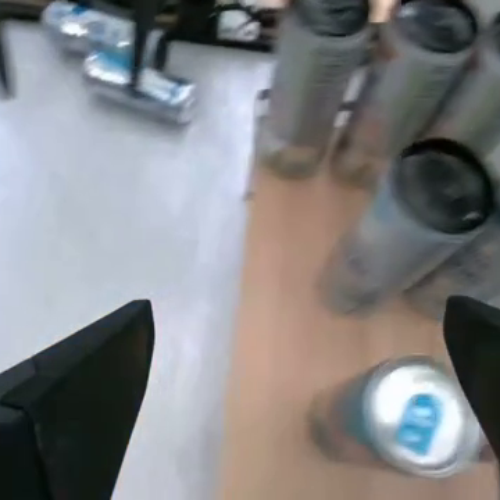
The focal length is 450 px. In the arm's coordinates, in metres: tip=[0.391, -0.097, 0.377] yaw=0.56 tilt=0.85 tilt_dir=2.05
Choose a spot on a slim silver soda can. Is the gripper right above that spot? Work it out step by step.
Slim silver soda can: at (428, 35)
Going straight down, the gripper lands at: (237, 430)
Error right in the image ≈ 0.099 m
Error up in the image ≈ 0.203 m
Image right, in the arm's axes = (cos(yaw), sin(yaw)) = (cos(0.56), sin(0.56)) = (0.847, 0.531)
Image up, in the arm's axes = (-sin(yaw), cos(yaw)) = (-0.531, 0.847)
Move = error right × image right + error up × image up = 0.099 × (0.847, 0.531) + 0.203 × (-0.531, 0.847) = (-0.024, 0.225) m
New position = tip + move = (0.391, -0.097) + (-0.024, 0.225) = (0.367, 0.128) m
Length of the move = √((-0.024)² + 0.225²) = 0.226 m
Lined up (within 0.02 m)? 0.226 ≥ 0.02, so no
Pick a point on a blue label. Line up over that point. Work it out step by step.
Blue label: at (415, 432)
Going straight down, the gripper lands at: (237, 430)
Error right in the image ≈ 0.080 m
Error up in the image ≈ -0.011 m
Image right, in the arm's axes = (cos(yaw), sin(yaw)) = (cos(0.56), sin(0.56)) = (0.847, 0.531)
Image up, in the arm's axes = (-sin(yaw), cos(yaw)) = (-0.531, 0.847)
Move = error right × image right + error up × image up = 0.080 × (0.847, 0.531) + (-0.011) × (-0.531, 0.847) = (0.074, 0.033) m
New position = tip + move = (0.391, -0.097) + (0.074, 0.033) = (0.465, -0.064) m
Length of the move = √(0.074² + 0.033²) = 0.081 m
Lined up before moving (within 0.02 m)? 0.081 ≥ 0.02, so no
